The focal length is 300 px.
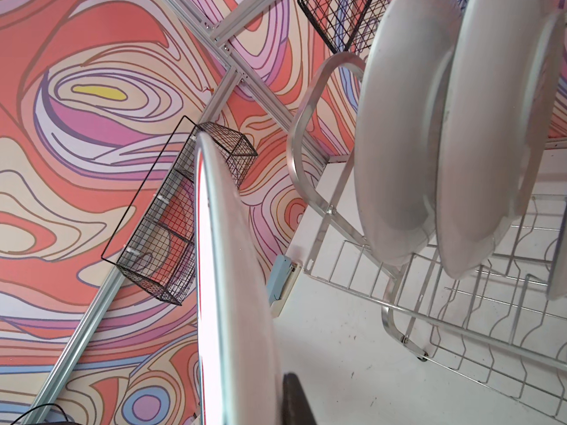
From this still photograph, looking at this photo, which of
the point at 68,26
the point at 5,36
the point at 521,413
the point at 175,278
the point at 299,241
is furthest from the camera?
the point at 299,241

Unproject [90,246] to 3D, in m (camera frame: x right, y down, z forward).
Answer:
(-0.420, 0.069, 0.611)

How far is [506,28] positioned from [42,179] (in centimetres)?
70.7

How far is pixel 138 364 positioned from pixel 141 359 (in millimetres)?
11

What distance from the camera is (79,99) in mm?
583

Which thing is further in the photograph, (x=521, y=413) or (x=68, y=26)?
(x=68, y=26)

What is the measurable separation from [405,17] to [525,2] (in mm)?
55

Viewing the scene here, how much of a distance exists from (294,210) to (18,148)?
0.685 m

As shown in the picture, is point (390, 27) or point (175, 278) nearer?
point (390, 27)

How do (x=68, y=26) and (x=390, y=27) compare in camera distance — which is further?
(x=68, y=26)

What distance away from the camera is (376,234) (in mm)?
205

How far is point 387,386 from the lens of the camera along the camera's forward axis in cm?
51.1

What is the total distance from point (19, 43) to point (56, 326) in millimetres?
518

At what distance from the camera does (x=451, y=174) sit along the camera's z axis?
0.146 m

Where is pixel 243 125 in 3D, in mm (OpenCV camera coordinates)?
(-115, -224, 821)

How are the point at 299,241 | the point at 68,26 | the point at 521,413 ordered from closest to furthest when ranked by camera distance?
the point at 521,413, the point at 68,26, the point at 299,241

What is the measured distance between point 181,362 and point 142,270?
27.4cm

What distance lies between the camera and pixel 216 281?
0.074 metres

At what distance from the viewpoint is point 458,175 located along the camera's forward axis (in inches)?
5.77

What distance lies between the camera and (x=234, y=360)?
0.219 ft

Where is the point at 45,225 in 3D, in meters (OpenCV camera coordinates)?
(-0.477, 0.025, 0.561)

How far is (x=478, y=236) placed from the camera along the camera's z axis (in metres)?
0.170

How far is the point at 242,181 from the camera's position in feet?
2.724
